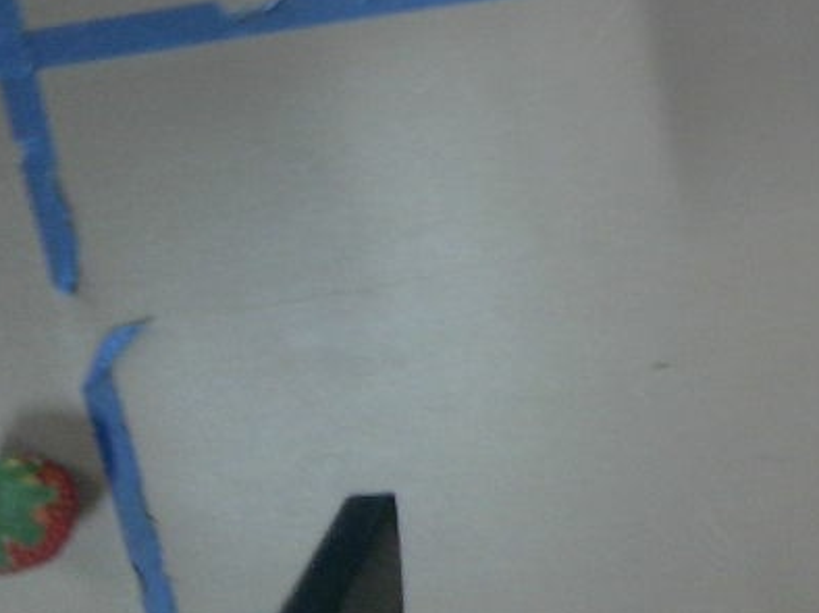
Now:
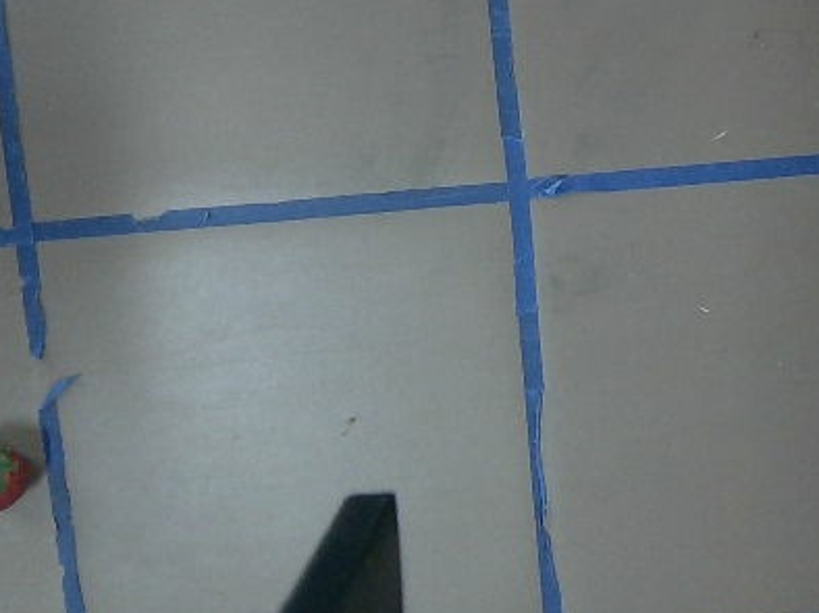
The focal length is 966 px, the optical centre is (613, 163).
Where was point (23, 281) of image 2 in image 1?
[23, 149]
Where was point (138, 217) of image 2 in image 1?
[231, 7]
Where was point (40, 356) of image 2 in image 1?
[72, 289]
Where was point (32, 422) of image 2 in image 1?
[73, 408]
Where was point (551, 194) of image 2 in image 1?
out of view
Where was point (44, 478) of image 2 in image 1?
[107, 502]
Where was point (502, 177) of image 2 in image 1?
out of view
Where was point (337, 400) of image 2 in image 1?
[637, 331]
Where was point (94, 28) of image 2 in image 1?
out of view
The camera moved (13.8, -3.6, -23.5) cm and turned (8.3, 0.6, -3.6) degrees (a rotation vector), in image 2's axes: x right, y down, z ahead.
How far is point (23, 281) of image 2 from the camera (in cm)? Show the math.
In image 1: (23, 149)
Lens distortion: small
Corrected for the turn = (23, 149) rotated by (-8.3, -0.6, 3.6) degrees = (3, 252)
Shift in y = 252 - 281 = -29 px
Pixels from centre = 252 - 163 = 89 px
Depth = (focal length · move down - pixels from centre · move ahead) / shift = (966 · (-3.6) - 89 · (-23.5)) / (-29) = (-3477.6 - (-2091.5)) / (-29) = -1386.1 / (-29) = 47.8 cm
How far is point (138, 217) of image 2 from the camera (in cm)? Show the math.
In image 1: (231, 7)
Lens distortion: small
Corrected for the turn = (231, 7) rotated by (-8.3, -0.6, 3.6) degrees = (231, 124)
Shift in x = 231 - 138 = 93 px
Pixels from centre = 231 - 613 = -382 px
Depth = (focal length · move right - pixels from centre · move ahead) / shift = (966 · 13.8 - (-382) · (-23.5)) / 93 = (13330.8 - 8977) / 93 = 4353.8 / 93 = 46.8 cm
